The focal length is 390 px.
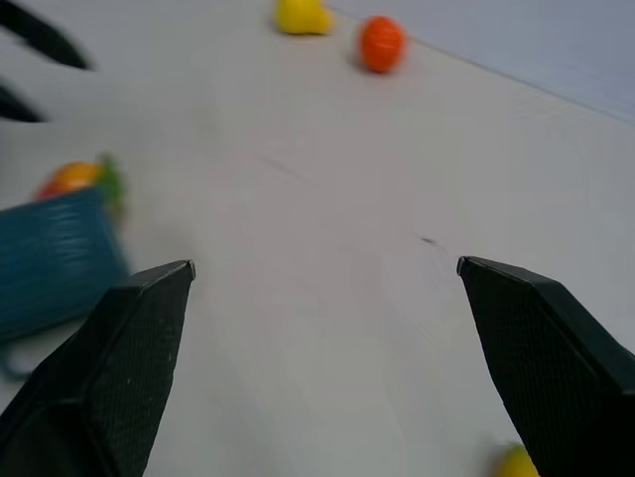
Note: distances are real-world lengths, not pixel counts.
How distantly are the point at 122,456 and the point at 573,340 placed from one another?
0.075 meters

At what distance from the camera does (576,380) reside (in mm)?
61

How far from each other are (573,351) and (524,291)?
0.050 feet

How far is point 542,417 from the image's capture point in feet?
0.224

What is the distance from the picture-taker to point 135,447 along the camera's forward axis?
6.6 centimetres

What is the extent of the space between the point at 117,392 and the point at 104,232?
0.202 meters

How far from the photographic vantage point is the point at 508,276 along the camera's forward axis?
0.081 m

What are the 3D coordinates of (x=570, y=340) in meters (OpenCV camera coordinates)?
(0.043, 0.017, 0.063)

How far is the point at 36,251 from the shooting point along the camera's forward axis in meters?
0.218

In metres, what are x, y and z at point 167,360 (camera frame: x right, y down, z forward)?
(-0.030, 0.026, 0.081)

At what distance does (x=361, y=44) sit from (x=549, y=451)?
1.797 ft

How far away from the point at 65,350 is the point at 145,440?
0.073 feet

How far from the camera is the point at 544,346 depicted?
68 millimetres

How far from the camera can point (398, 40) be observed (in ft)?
1.705

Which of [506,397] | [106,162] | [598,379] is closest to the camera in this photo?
[598,379]

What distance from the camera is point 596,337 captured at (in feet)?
0.204

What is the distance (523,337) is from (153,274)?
7.7cm

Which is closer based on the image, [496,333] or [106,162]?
[496,333]

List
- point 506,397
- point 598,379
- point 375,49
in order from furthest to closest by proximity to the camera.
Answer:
1. point 375,49
2. point 506,397
3. point 598,379

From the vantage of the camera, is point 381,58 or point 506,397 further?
point 381,58

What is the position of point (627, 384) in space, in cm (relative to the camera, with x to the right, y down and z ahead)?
(4.6, 2.1, 5.5)

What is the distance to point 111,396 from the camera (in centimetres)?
6.0

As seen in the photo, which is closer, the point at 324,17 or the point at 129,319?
the point at 129,319
